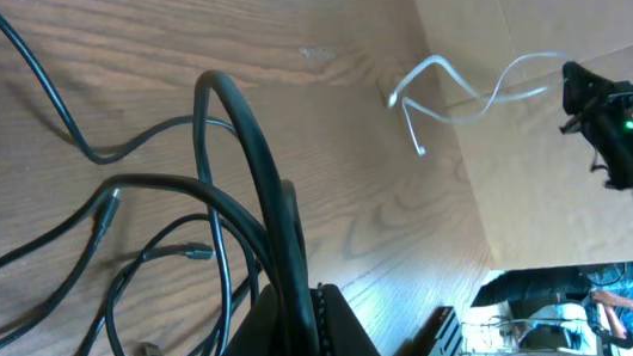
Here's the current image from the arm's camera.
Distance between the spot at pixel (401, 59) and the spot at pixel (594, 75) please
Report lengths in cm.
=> About 31.9 cm apart.
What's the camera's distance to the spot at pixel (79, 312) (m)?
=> Depth: 0.235 m.
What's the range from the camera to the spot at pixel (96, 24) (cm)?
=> Approximately 28.0 cm.
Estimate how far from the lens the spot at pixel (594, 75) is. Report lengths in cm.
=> Depth: 58.1 cm.
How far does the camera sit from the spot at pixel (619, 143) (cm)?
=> It's 53.4 cm away.
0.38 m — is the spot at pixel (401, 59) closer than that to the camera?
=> no
